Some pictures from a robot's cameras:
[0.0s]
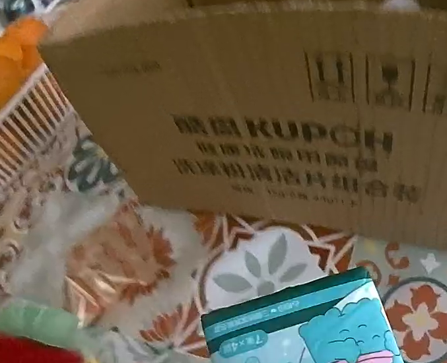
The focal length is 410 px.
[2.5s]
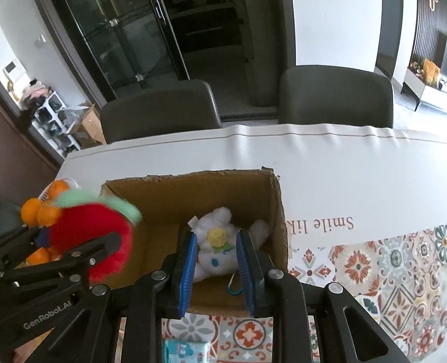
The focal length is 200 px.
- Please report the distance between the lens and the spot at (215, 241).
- 24.8 centimeters
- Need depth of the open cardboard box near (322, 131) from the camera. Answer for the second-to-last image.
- 16.8 centimeters
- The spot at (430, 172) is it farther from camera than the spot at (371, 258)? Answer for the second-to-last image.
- No
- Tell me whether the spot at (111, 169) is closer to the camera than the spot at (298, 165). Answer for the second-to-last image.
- No
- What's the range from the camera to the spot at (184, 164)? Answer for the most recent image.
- 44.6 centimeters
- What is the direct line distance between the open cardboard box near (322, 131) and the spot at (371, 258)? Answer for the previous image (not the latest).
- 9.8 centimeters
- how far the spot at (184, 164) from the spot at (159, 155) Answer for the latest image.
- 8.1 centimeters
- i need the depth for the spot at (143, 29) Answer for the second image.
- 93.6 centimeters
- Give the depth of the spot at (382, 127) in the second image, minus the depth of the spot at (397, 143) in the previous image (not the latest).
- 27.3 centimeters
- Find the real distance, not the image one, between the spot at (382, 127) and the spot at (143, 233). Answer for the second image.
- 66.9 centimeters
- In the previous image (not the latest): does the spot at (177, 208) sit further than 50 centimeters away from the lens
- No
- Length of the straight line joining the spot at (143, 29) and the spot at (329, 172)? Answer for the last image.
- 134.3 centimeters
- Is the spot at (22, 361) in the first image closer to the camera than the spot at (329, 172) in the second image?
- Yes
